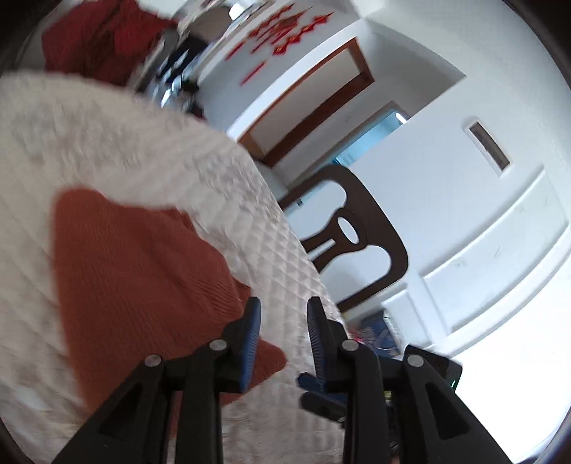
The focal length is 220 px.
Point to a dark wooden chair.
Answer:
[357,236]

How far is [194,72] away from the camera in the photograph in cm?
237.8

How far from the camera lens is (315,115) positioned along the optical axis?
2609 millimetres

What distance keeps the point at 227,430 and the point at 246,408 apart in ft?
0.114

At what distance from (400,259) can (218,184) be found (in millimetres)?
506

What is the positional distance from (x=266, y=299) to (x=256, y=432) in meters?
0.176

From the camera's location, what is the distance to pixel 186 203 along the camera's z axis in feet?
0.927

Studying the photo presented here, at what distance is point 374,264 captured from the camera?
1414mm

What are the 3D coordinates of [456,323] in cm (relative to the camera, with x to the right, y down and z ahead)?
(128.9, 57.7, 116.4)

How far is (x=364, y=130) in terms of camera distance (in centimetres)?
246.8

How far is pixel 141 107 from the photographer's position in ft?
1.022

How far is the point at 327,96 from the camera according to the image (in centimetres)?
248.0

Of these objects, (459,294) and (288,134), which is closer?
(459,294)

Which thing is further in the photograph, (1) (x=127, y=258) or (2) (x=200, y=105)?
(2) (x=200, y=105)

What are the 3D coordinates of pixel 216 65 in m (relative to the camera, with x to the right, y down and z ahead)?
(-0.947, -2.596, 2.286)

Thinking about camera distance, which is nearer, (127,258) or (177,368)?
(177,368)

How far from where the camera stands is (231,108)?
2.090m

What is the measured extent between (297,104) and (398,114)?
1.339 meters
